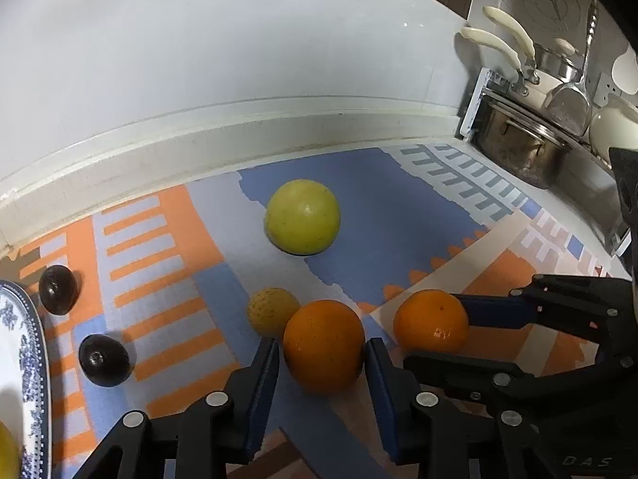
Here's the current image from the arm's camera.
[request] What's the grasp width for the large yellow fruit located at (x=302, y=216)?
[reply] Around 46 mm, I'd say.
